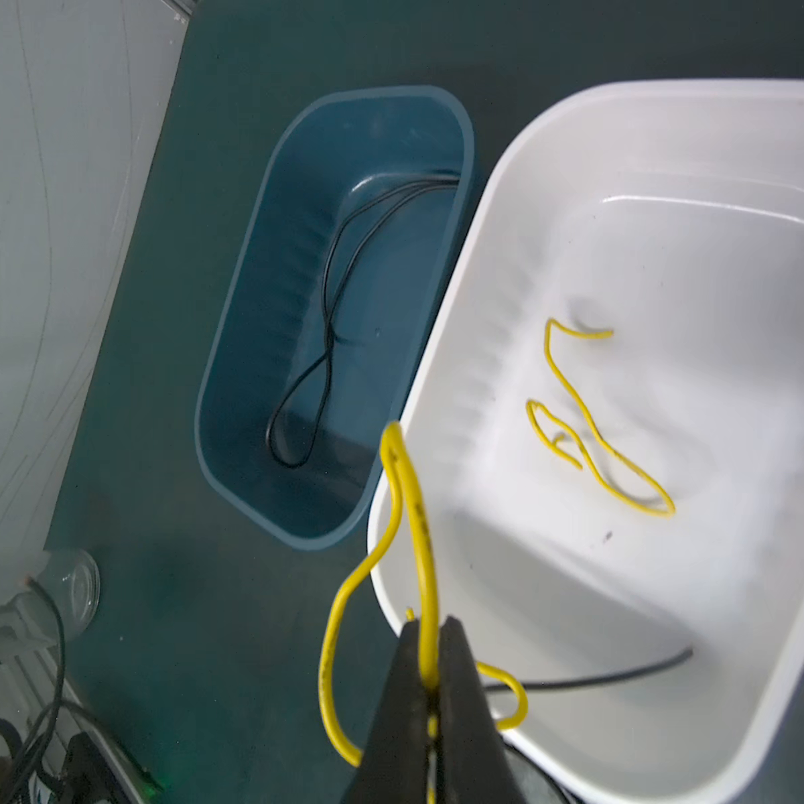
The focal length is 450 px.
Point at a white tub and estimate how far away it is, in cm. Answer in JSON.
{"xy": [747, 222], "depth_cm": 20.6}
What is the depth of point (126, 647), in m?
0.42
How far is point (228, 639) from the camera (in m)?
0.35
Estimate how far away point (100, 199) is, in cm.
53.9
